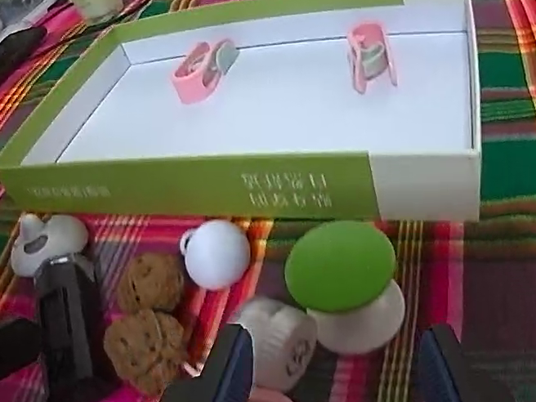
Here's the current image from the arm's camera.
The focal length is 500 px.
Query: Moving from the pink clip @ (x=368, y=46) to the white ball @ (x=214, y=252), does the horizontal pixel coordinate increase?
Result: no
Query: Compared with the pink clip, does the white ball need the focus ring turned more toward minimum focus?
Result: yes
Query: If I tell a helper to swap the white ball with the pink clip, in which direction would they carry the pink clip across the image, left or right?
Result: left
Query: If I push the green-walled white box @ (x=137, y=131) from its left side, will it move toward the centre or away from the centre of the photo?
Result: toward the centre
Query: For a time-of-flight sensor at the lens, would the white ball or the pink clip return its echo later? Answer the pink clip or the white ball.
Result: the pink clip
